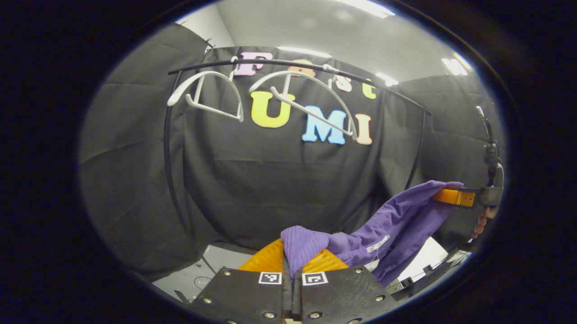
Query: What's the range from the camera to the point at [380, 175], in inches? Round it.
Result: 42 inches
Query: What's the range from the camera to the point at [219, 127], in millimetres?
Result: 936 millimetres
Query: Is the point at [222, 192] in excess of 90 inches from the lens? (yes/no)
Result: no
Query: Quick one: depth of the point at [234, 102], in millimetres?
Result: 954 millimetres
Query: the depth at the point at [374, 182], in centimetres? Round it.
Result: 120 centimetres
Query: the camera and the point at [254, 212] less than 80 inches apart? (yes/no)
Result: yes
